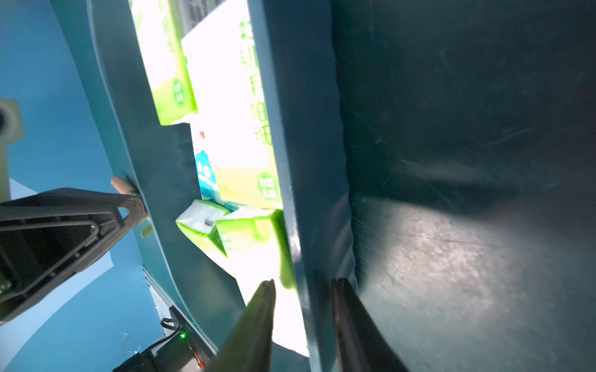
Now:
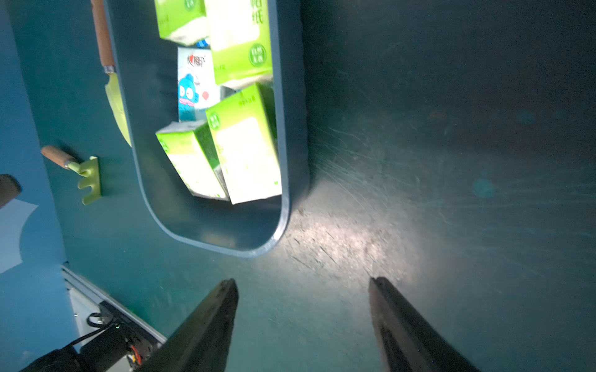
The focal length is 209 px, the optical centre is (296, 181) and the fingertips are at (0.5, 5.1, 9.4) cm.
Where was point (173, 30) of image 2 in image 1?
[171, 120]
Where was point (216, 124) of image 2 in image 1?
[228, 245]
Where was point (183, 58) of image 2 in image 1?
[196, 132]
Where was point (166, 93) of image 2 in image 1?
[188, 163]
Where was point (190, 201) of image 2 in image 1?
[226, 278]
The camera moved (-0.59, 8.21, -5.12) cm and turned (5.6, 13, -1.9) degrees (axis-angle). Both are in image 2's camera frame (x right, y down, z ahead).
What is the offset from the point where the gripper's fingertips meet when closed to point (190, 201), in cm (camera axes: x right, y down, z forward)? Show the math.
Same point in image 1: (226, 278)
Lens distortion: small
Corrected for the turn = (226, 278) rotated by (-5.6, -13, 1.9) degrees = (157, 314)
Shift in y = 314 − 201 = 113 px
Pixels from centre = 314 − 181 = 133 px
Depth = (focal length × move down − pixels from centre × move ahead) / shift = (209 × 8.21 − 133 × (-5.12)) / 113 = (1715.89 − (-680.96)) / 113 = 2396.85 / 113 = 21.2 cm
Right of the camera = (x − centre x) × depth / focal length = (190 − 296) × 21.2 / 209 = -10.8 cm
Down from the camera = (y − centre y) × depth / focal length = (201 − 181) × 21.2 / 209 = 2.0 cm
From the fingertips = (right, down, depth) − fingertips = (-10.8, 2.0, 21.2) − (0.5, 5.1, 9.4) = (-11.3, -3.1, 11.8) cm
Would closing now pinch that exact spot? no
